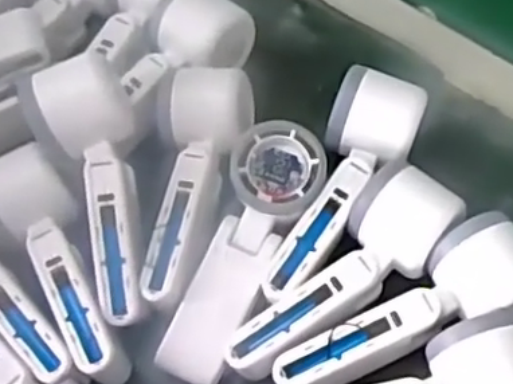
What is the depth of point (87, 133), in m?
0.462
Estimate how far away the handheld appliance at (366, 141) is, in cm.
49.1
